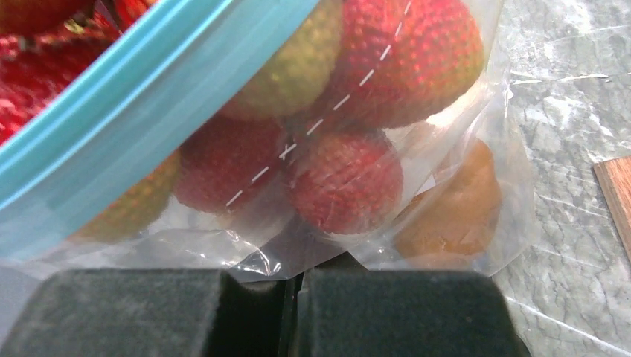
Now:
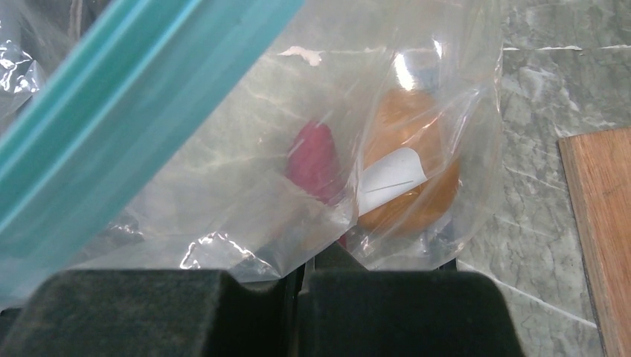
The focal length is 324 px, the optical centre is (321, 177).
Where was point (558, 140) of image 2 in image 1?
[593, 165]
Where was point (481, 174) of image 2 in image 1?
[513, 203]
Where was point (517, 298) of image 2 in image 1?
[567, 334]
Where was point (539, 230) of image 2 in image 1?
[583, 260]
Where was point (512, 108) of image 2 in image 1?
[539, 137]
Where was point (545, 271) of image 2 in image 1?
[596, 304]
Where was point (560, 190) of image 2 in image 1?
[603, 217]
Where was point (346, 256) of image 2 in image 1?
on the gripper
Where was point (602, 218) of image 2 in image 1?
out of view
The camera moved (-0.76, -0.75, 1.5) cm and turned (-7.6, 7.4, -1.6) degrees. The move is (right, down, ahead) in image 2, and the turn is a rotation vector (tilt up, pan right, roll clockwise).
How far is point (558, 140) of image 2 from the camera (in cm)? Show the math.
Same point in image 1: (593, 165)
Lens distortion: small
Without the rotation = (593, 165) rotated by (7.6, -7.4, 1.6) degrees = (532, 131)
Parallax in x = 532 - 558 = -26 px
Pixels from centre = 532 - 321 = 211 px
Depth = (focal length × move right - pixels from centre × move ahead) / parallax = (324 × (-0.76) - 211 × 1.5) / (-26) = (-246.24 - 316.5) / (-26) = -562.74 / (-26) = 21.6 cm
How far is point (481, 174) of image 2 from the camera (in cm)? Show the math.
Same point in image 1: (513, 203)
Lens distortion: small
Without the rotation = (513, 203) rotated by (7.6, -7.4, 1.6) degrees = (460, 164)
Parallax in x = 460 - 481 = -21 px
Pixels from centre = 460 - 321 = 139 px
Depth = (focal length × move right - pixels from centre × move ahead) / parallax = (324 × (-0.76) - 139 × 1.5) / (-21) = (-246.24 - 208.5) / (-21) = -454.74 / (-21) = 21.7 cm
